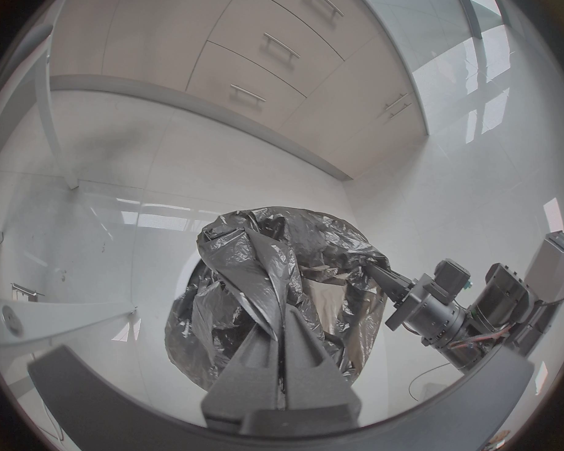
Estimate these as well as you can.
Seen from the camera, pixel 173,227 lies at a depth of 386 mm.
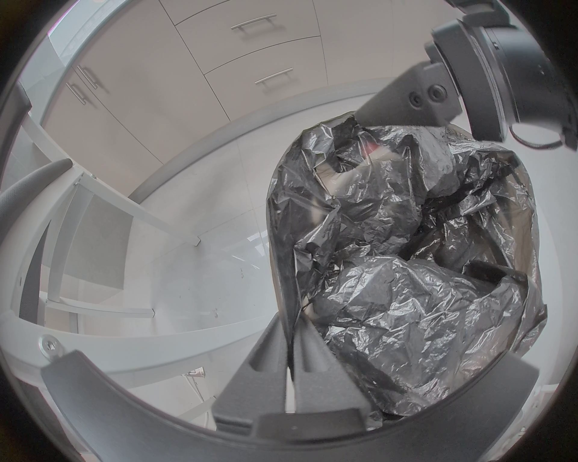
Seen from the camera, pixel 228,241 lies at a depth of 451 mm.
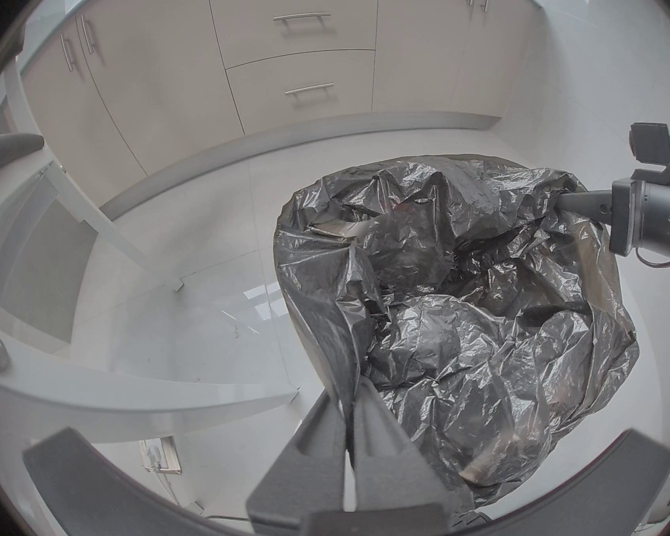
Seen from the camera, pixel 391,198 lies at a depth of 120 mm.
